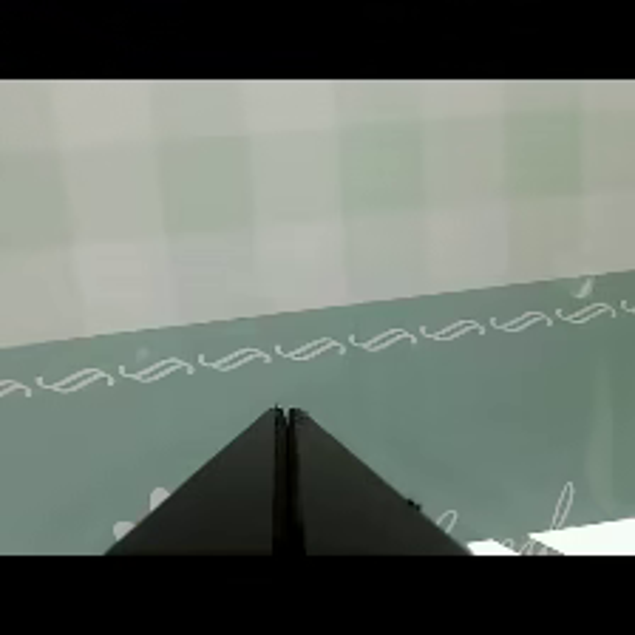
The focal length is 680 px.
Input: Tell me how far it is between the spot at pixel 321,171 and the spot at pixel 208,384. (in mm)
Output: 107
Input: depth of the spot at pixel 180,381
(in mm)
Output: 305
Input: Checking: how far is the spot at pixel 180,381 from the spot at pixel 111,409 (mm)?
Output: 32
Input: How far is the spot at pixel 321,171 from me, looking through this camera (mm)?
Output: 300
Input: Tell me how far into the scene the spot at pixel 131,511 sits, measured from the camera. (in mm)
Output: 311
Input: distance from camera to the spot at pixel 225,341 (mm)?
Output: 305
Input: How far does the spot at pixel 111,409 lie from the point of view of this shot (mm)?
Output: 301
